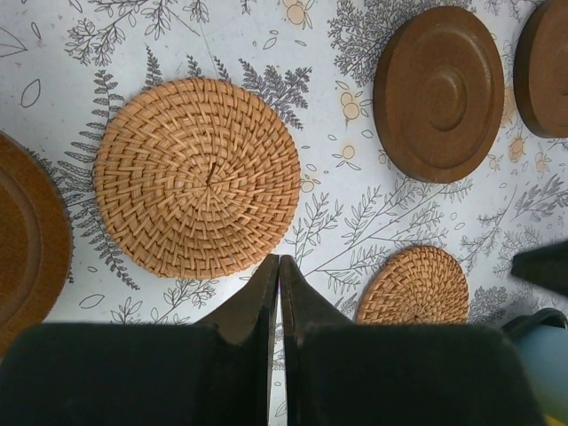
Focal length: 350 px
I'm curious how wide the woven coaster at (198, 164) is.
97 millimeters
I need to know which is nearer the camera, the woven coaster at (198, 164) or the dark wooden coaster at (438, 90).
the woven coaster
